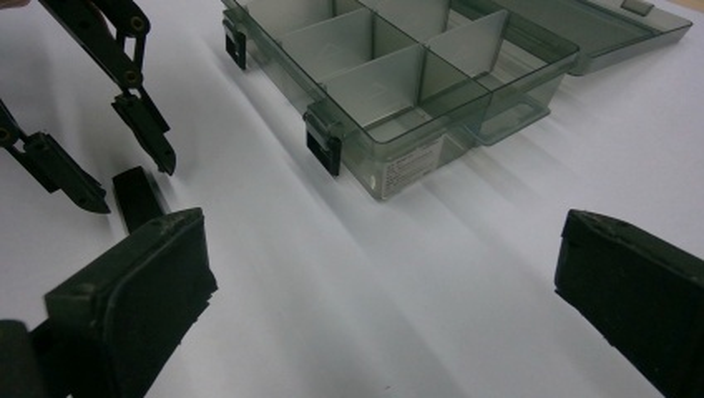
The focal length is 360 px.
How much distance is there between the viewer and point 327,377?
133 mm

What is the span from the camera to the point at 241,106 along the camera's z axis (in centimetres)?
22.8

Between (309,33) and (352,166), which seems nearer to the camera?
(352,166)

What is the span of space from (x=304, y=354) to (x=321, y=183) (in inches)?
3.32

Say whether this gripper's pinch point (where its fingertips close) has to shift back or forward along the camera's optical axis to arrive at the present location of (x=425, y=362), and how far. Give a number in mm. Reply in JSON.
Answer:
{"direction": "forward", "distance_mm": 23}

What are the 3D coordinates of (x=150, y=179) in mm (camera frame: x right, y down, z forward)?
(-109, -10, 194)

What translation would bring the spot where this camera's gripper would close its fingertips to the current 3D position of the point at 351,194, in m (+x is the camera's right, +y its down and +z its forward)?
(-0.009, -0.008, 0.071)

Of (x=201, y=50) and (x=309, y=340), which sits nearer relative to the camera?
(x=309, y=340)

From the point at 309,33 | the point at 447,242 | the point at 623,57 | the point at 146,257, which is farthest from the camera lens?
the point at 623,57

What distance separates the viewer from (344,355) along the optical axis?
0.451 ft

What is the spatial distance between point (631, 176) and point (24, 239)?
0.31m

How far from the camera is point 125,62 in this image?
15.4 cm

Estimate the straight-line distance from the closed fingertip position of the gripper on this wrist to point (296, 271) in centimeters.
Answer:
6.3

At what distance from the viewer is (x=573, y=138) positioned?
20.3cm

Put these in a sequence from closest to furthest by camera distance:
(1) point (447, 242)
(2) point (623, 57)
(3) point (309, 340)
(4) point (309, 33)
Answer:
(3) point (309, 340)
(1) point (447, 242)
(4) point (309, 33)
(2) point (623, 57)

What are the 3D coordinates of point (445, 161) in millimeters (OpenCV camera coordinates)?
(49, -19, 189)

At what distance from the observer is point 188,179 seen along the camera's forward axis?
0.633ft

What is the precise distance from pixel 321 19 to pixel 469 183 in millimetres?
160

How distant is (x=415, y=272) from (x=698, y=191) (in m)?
0.15

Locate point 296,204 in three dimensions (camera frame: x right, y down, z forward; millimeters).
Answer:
(-27, 3, 181)

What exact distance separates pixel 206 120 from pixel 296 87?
2.56 inches

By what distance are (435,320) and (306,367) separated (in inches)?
2.11

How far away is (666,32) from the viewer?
25.0 cm

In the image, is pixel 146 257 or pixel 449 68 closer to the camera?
pixel 146 257

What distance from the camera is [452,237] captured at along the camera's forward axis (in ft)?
0.55

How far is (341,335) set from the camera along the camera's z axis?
0.466 ft

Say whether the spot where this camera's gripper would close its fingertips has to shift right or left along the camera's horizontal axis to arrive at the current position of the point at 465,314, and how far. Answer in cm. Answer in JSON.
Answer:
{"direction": "right", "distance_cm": 3.7}
